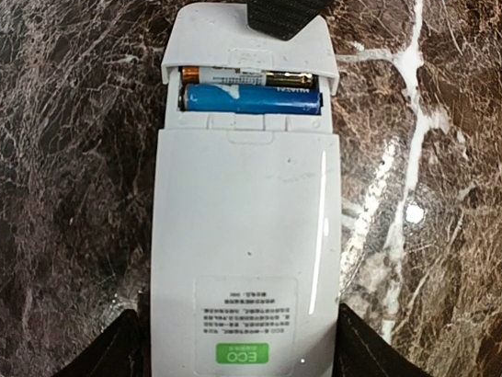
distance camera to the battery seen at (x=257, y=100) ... 9.3 centimeters
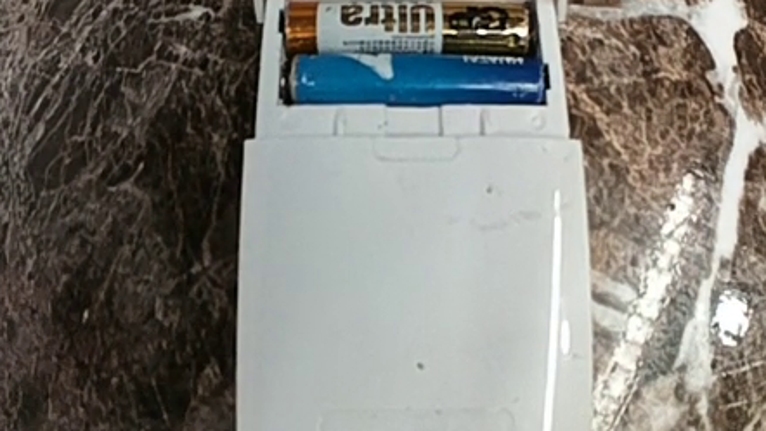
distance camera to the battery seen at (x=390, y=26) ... 9.6 centimeters
